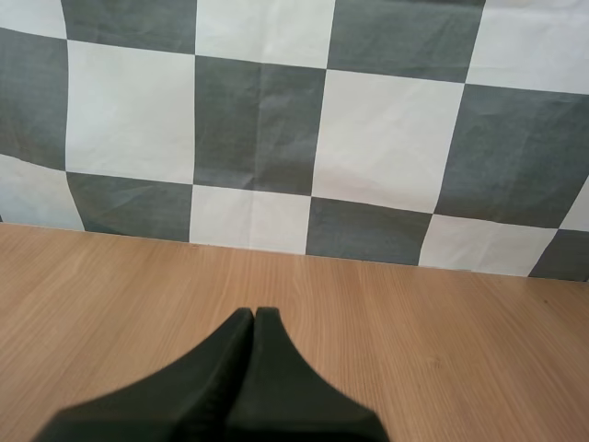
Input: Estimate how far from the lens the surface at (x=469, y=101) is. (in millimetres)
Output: Approximately 410 millimetres
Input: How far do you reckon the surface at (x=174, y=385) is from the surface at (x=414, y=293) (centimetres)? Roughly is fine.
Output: Approximately 42 centimetres
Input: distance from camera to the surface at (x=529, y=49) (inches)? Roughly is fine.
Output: Approximately 15 inches
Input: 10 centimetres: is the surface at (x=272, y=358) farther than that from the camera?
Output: No
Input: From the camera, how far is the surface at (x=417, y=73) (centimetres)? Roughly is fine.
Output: Approximately 41 centimetres
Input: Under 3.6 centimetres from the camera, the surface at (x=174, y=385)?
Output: No
